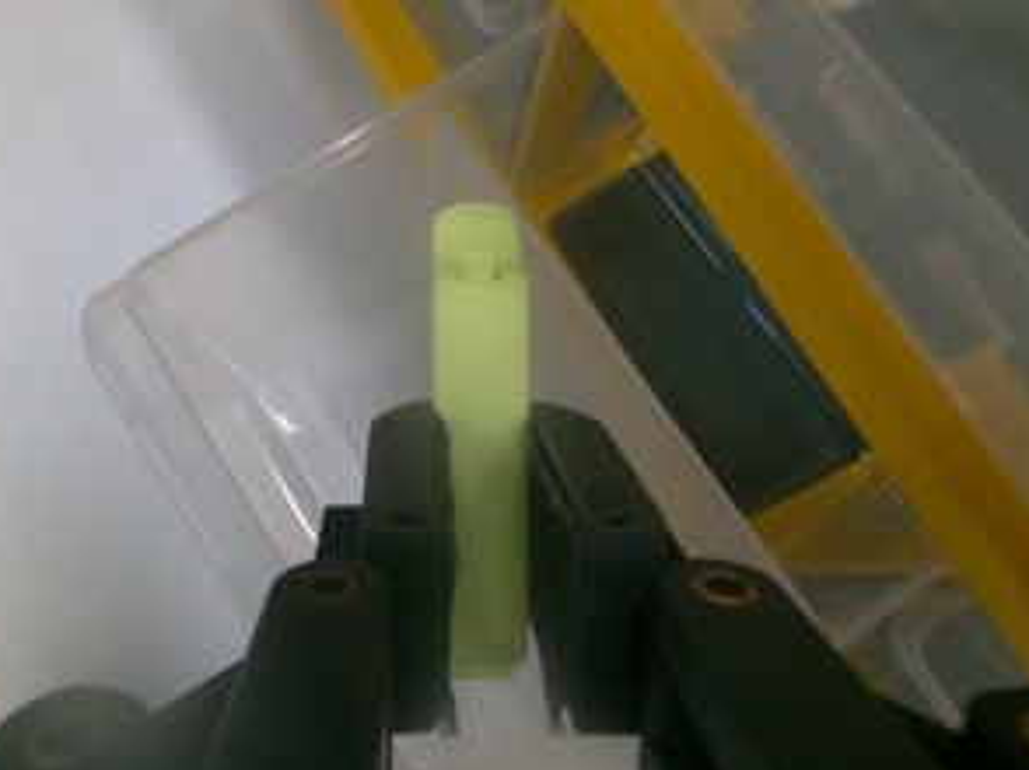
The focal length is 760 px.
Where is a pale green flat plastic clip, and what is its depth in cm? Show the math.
Location: (481, 435)
Endpoints: (481, 204), (481, 677)
Span in the image = 677 - 204 = 473 px
True span ≈ 5.6 cm
Distance from the camera = focal length · true span / span in the image = 760 · 5.6 / 473 = 9.0 cm
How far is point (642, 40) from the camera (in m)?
0.125
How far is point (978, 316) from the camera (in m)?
0.107
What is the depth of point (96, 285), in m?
0.242
